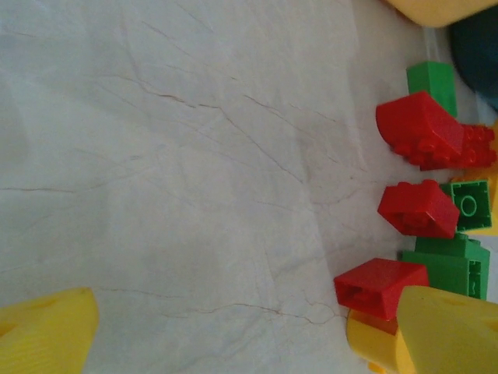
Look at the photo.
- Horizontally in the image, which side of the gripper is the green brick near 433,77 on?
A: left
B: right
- B
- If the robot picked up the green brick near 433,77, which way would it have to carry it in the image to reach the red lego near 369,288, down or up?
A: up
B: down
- B
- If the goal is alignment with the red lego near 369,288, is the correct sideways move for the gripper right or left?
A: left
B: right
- B
